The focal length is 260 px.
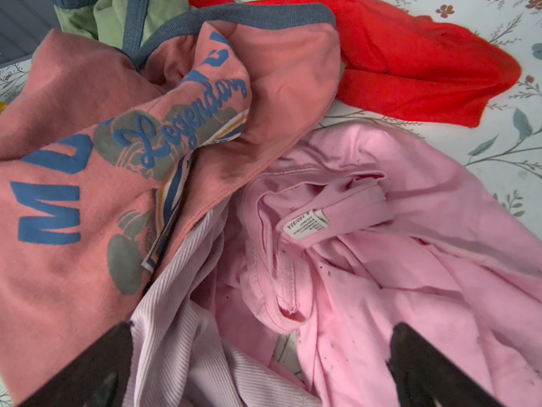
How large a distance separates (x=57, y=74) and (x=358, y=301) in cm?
21.8

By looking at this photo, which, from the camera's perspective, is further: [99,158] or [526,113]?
[526,113]

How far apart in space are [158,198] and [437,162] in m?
0.22

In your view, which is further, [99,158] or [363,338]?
[363,338]

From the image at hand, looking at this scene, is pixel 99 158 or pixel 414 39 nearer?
pixel 99 158

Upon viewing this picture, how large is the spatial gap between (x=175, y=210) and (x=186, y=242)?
0.03 metres

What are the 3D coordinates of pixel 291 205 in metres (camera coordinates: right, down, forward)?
(0.016, 0.001, 0.205)

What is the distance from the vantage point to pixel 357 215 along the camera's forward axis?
18.8 cm

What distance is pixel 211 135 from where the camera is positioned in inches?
6.22

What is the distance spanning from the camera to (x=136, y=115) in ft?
0.44

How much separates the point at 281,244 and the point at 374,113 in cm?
15.6

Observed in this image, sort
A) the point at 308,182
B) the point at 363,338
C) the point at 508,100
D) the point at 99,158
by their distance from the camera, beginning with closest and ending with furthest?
1. the point at 99,158
2. the point at 363,338
3. the point at 308,182
4. the point at 508,100

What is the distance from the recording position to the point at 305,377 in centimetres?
20.7

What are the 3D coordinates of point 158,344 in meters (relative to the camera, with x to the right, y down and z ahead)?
(-0.059, 0.068, 0.137)

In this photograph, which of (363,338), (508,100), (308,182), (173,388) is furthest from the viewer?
(508,100)

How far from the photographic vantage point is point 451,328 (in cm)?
17.3

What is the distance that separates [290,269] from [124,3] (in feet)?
0.84

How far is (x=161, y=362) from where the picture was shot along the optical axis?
0.15 m

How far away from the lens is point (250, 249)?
0.767 feet

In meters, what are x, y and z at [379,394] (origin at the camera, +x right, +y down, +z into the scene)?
(0.071, 0.116, 0.179)

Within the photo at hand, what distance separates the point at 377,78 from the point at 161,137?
0.21 meters

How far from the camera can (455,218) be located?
192 mm

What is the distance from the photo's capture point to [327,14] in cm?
19.9
